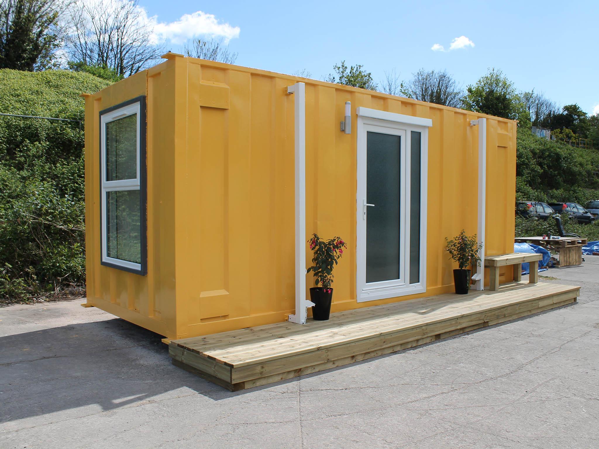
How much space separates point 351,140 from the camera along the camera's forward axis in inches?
204

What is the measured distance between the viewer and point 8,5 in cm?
1731

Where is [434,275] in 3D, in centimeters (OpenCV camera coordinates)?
(172, 65, 617)

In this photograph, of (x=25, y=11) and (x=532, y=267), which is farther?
(x=25, y=11)

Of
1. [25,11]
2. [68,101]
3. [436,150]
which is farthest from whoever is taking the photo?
[25,11]

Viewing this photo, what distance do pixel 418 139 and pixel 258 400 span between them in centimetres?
385

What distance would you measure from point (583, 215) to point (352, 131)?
69.5 feet

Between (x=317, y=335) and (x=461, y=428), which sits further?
(x=317, y=335)

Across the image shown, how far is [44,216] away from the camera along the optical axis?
755 cm

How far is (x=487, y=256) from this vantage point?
6797 millimetres

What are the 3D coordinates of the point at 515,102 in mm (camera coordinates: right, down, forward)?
(14228, -8055, 31938)

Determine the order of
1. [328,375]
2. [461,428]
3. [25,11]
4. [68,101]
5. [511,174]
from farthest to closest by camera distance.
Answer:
1. [25,11]
2. [68,101]
3. [511,174]
4. [328,375]
5. [461,428]

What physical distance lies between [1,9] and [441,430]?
2050cm

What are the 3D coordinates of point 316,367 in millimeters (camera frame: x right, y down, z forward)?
(138, 1136, 3850)

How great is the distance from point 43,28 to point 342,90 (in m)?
17.3

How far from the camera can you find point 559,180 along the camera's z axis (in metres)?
29.1

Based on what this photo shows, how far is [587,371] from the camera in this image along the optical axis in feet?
13.0

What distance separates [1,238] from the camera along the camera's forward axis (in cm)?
722

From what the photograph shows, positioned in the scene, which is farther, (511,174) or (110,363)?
(511,174)

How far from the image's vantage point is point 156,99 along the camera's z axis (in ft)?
13.9

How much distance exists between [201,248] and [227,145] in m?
0.93

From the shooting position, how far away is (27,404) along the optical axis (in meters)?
3.19

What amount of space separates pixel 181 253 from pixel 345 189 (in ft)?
6.38
